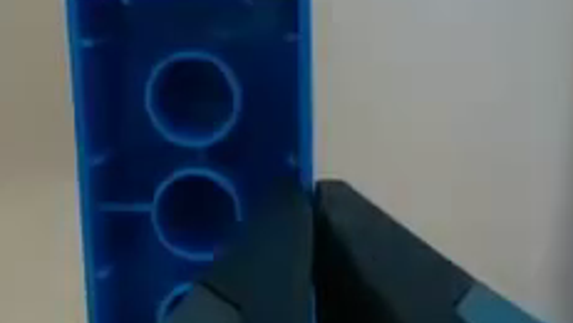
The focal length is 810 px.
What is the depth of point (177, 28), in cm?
11.8
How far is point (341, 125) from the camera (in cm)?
23.3
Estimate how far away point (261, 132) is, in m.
0.118
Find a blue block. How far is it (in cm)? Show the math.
Position in the image: (192, 162)
Opposite edges: (79, 181), (309, 167)
Span in the image = √((309 - 79)² + (181 - 167)²) = 230 px
Actual span ≈ 3.3 cm
Depth = focal length · actual span / span in the image = 810 · 3.3 / 230 = 11.6 cm
